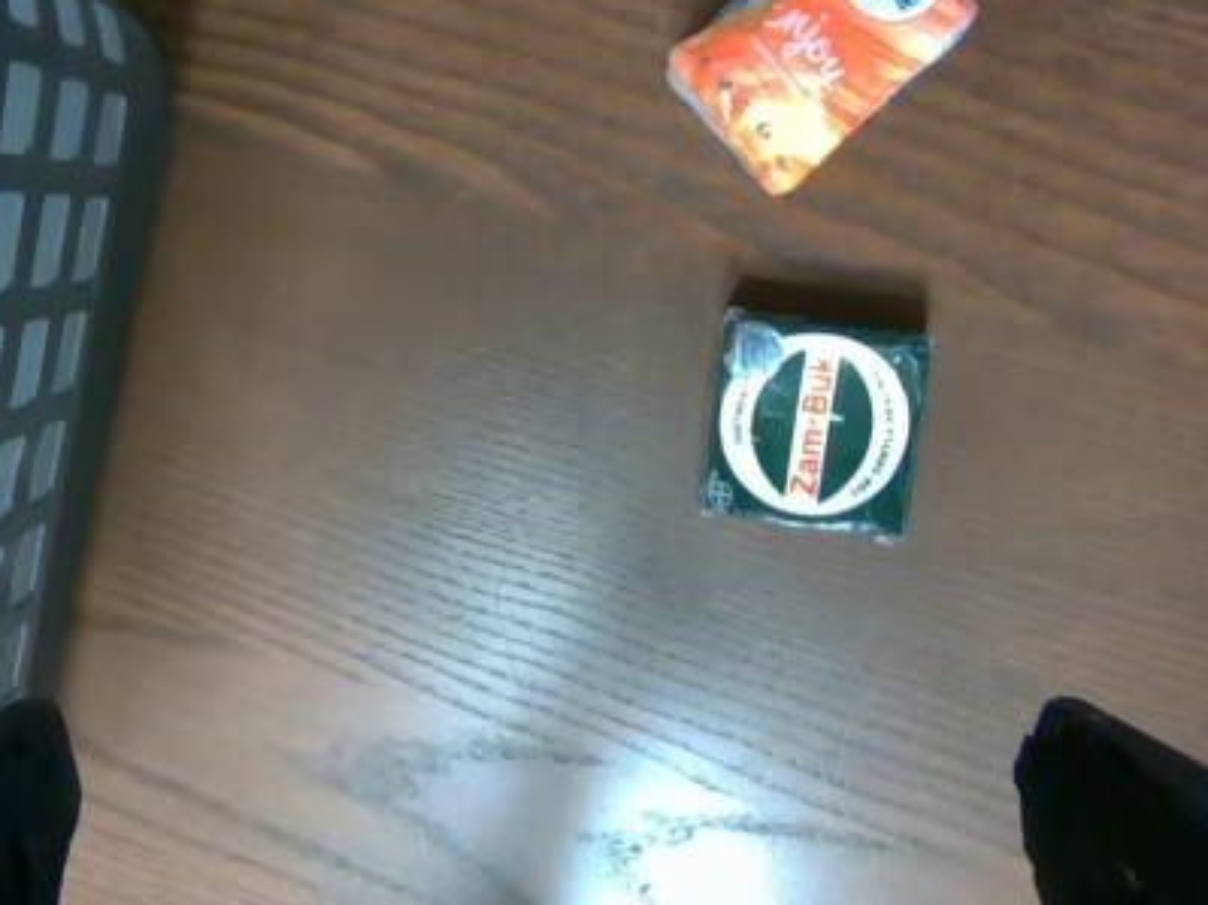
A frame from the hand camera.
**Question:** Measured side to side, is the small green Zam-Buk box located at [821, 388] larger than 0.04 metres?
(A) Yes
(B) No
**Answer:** A

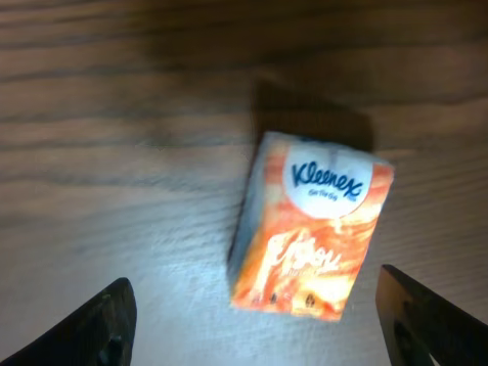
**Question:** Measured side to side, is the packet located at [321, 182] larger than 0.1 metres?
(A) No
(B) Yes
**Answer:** A

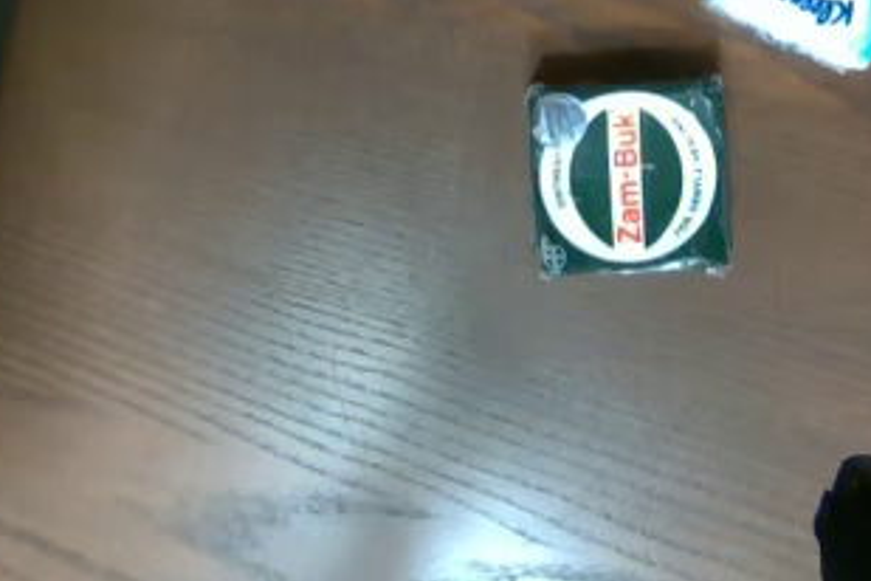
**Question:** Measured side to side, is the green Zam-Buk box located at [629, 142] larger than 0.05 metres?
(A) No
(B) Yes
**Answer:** B

